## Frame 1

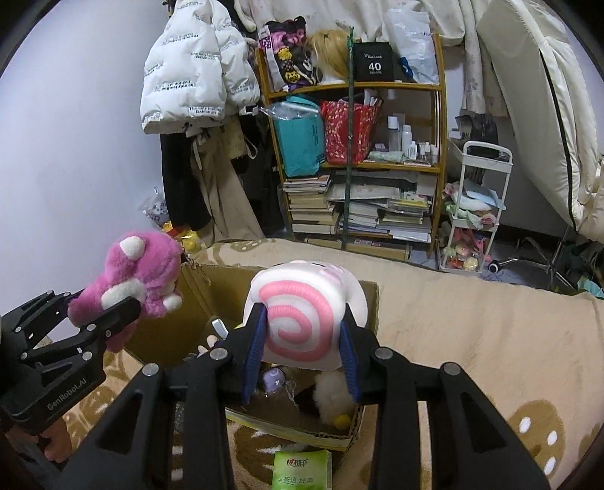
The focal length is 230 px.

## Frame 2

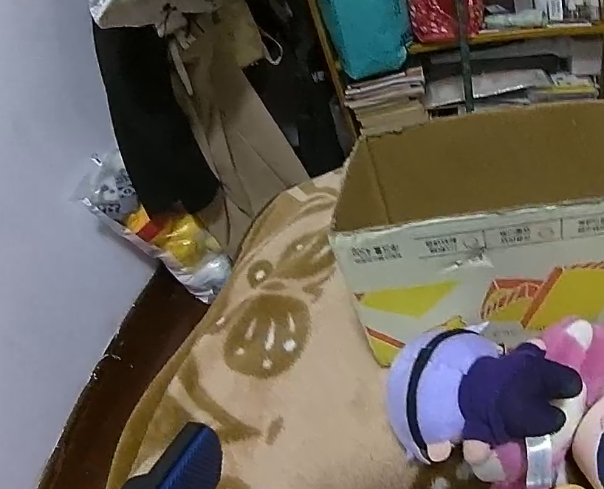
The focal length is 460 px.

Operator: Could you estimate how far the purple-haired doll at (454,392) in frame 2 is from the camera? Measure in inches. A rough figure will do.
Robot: It's 8 inches away.
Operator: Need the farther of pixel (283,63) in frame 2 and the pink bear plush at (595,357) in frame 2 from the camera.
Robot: Pixel (283,63) in frame 2, it's more distant.
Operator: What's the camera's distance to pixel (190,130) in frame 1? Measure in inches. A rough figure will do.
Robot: Roughly 28 inches from the viewpoint.
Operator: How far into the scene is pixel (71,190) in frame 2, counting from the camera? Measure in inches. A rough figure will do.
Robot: 41 inches or so.
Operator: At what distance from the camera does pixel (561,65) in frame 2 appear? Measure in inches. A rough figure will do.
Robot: Estimated at 38 inches.
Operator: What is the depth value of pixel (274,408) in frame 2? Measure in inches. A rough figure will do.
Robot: Roughly 13 inches from the viewpoint.
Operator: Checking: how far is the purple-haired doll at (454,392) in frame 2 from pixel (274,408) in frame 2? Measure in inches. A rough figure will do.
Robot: I'd say 7 inches.
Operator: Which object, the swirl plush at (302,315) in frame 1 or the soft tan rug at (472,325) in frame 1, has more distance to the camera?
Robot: The soft tan rug, it's more distant.
